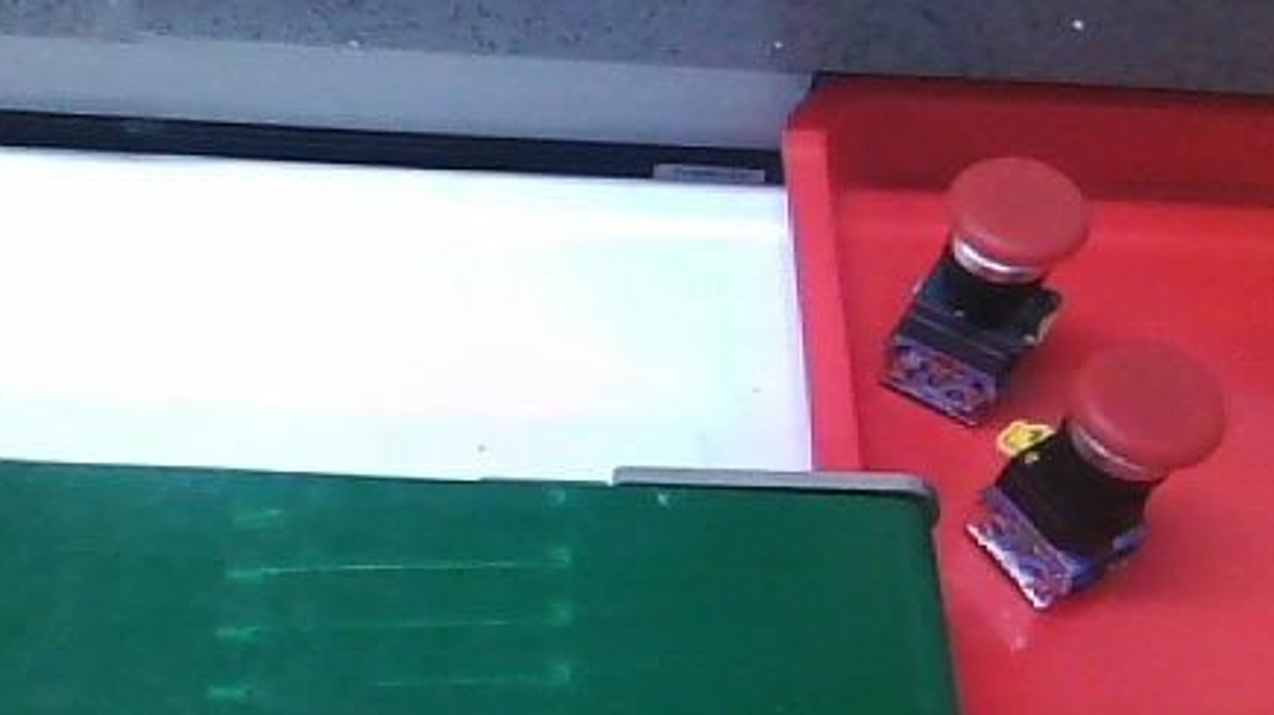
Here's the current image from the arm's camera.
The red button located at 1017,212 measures 1.4 inches across.
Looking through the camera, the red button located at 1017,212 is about 15.2 inches away.
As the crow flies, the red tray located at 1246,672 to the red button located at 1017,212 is 5.5 inches.
